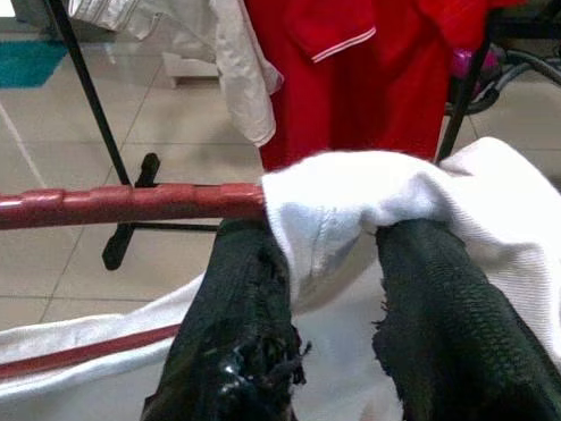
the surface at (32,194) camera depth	97 millimeters
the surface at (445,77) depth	734 millimeters
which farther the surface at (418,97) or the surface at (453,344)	The surface at (418,97)
